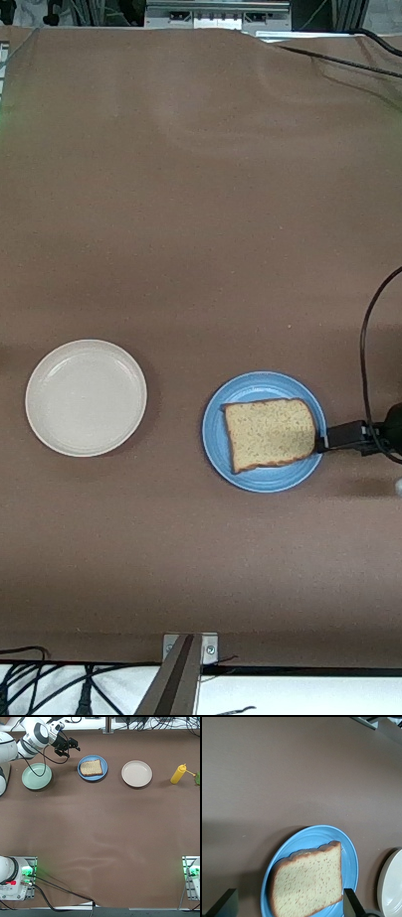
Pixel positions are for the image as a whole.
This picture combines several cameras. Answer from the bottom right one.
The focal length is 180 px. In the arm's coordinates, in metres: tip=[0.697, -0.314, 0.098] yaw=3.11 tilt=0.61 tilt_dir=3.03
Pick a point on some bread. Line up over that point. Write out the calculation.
Bread: pixel (307, 880)
Going straight down, the gripper lands at: (251, 861)
Offset right in the picture: about 0.082 m
Offset up in the picture: about -0.043 m
Picture right, in the arm's axes = (cos(yaw), sin(yaw)) = (cos(3.11), sin(3.11)) = (-1.000, 0.032)
Picture up, in the arm's axes = (-sin(yaw), cos(yaw)) = (-0.032, -1.000)
Move = offset right * picture right + offset up * picture up = 0.082 * (-1.000, 0.032) + (-0.043) * (-0.032, -1.000) = (-0.081, 0.046) m
New position = tip + move = (0.697, -0.314) + (-0.081, 0.046) = (0.616, -0.268) m
Length of the move = sqrt((-0.081)^2 + 0.046^2) = 0.093 m
Lined up already (within 0.02 m)? 0.093 >= 0.02, so no
